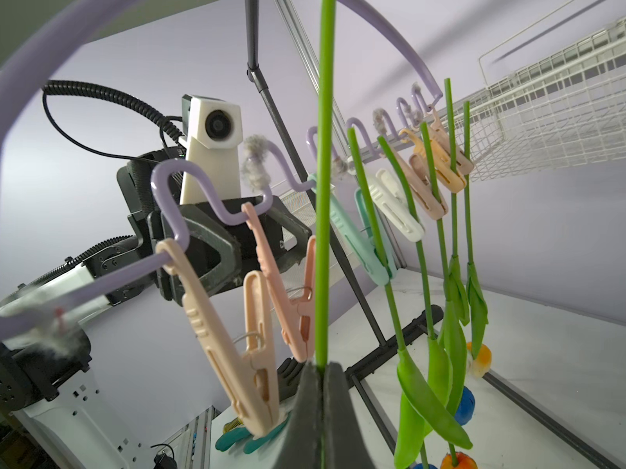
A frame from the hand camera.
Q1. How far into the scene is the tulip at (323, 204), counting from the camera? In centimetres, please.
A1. Around 8.7 centimetres.

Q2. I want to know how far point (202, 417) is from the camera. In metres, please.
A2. About 0.752 metres from the camera.

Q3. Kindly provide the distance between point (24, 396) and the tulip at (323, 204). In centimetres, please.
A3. I'd say 51.6 centimetres.

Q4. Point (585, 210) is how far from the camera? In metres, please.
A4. About 0.390 metres from the camera.

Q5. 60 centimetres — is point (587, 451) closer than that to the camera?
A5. Yes.

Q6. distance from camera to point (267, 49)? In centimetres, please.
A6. Maybe 76.7 centimetres.

